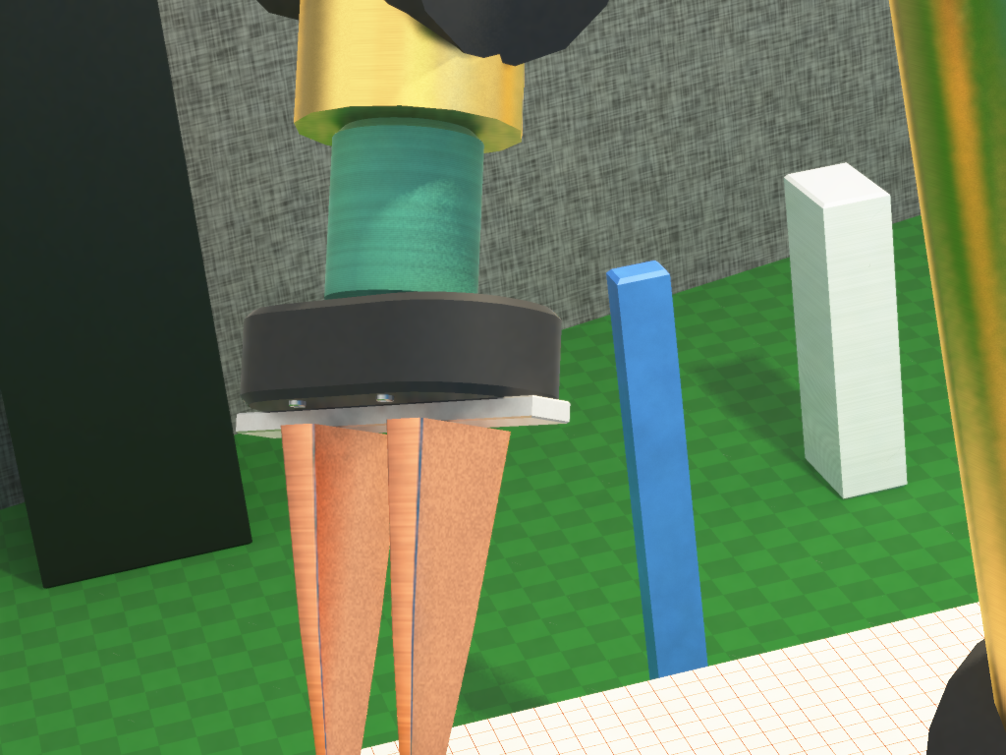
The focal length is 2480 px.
Work out how much farther the surface at x=920, y=727 lies from the camera than the surface at x=489, y=313 does. Roughly is fine.
0.5 meters.
How much distance separates the camera from the surface at x=228, y=213? Roughly is fine.
3.3 meters.
Does the surface at x=317, y=696 fall at a range of less than 0.4 meters from the camera?
No.
What depth would a depth sensor at the camera report for the surface at x=948, y=425? Roughly is fine.
3.2 meters.
how far the surface at x=920, y=727 from the surface at x=317, y=696
Roughly is fine.
0.5 meters.
For this image, is the surface at x=183, y=255 less than 5 meters away from the camera?
Yes.
